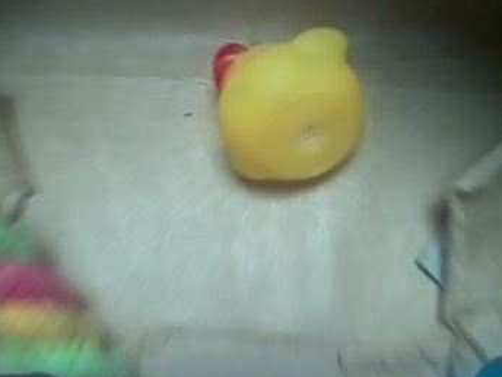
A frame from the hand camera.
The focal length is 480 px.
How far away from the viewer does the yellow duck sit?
approximately 9.4 cm

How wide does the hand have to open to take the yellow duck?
approximately 3.0 cm

